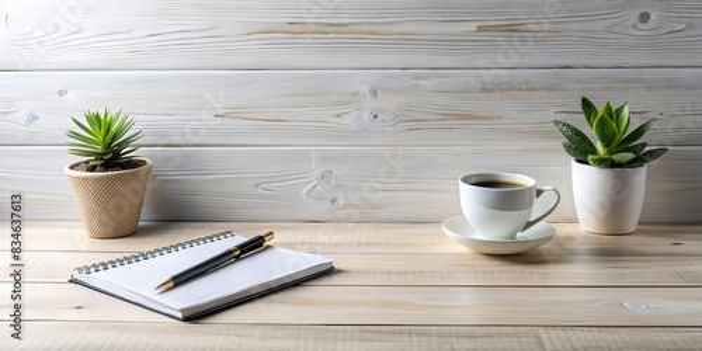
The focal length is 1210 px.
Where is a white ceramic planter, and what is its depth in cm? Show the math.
Pixel: (608, 198)
Endpoints: (573, 180), (640, 214)
Span in pixels = sqrt((640 - 573)^2 + (214 - 180)^2) = 75 px
Real span: about 9.2 cm
Distance from the camera = focal length * real span / span in pixels = 1210 * 9.2 / 75 = 148.4 cm
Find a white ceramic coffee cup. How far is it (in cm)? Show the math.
Pixel: (501, 202)
Endpoints: (461, 201), (556, 205)
Span in pixels = sqrt((556 - 461)^2 + (205 - 201)^2) = 95 px
Real span: about 11.1 cm
Distance from the camera = focal length * real span / span in pixels = 1210 * 11.1 / 95 = 141.4 cm
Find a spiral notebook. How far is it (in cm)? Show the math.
Pixel: (208, 285)
Endpoints: (70, 280), (332, 266)
Span in pixels = sqrt((332 - 70)^2 + (280 - 266)^2) = 262 px
Real span: about 28.1 cm
Distance from the camera = focal length * real span / span in pixels = 1210 * 28.1 / 262 = 129.8 cm
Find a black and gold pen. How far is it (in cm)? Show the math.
Pixel: (216, 260)
Endpoints: (156, 289), (274, 235)
Span in pixels = sqrt((274 - 156)^2 + (289 - 235)^2) = 130 px
Real span: about 14.5 cm
Distance from the camera = focal length * real span / span in pixels = 1210 * 14.5 / 130 = 135.0 cm
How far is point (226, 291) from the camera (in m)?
1.254
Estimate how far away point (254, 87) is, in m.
1.526
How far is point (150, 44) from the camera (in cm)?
152.0
